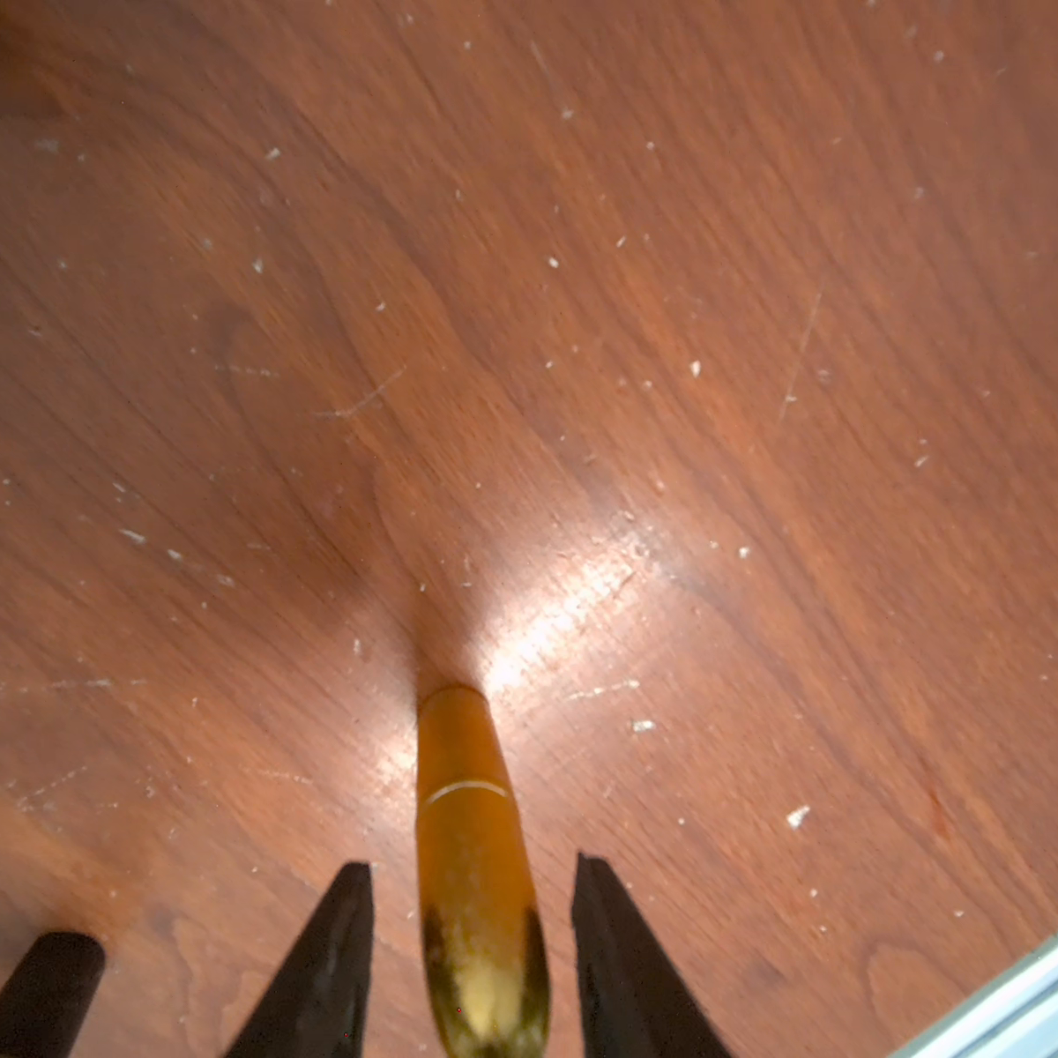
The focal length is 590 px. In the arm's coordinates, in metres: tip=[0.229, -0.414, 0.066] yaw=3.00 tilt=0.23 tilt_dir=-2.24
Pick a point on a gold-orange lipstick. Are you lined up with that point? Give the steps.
Gold-orange lipstick: pixel (467, 823)
Where the gripper would land: (480, 880)
Offset right in the image ≈ -0.002 m
Offset up in the image ≈ 0.006 m
Image right, in the arm's axes = (cos(yaw), sin(yaw)) = (cos(3.00), sin(3.00)) = (-0.990, 0.141)
Image up, in the arm's axes = (-sin(yaw), cos(yaw)) = (-0.141, -0.990)
Move = offset right · image right + offset up · image up = -0.002 · (-0.990, 0.141) + 0.006 · (-0.141, -0.990) = (0.001, -0.006) m
Goal = tip + move = (0.229, -0.414) + (0.001, -0.006) = (0.230, -0.420) m
Length of the move = √(0.001² + (-0.006)²) = 0.006 m
Lined up (within 0.02 m)? 0.006 < 0.02, so yes
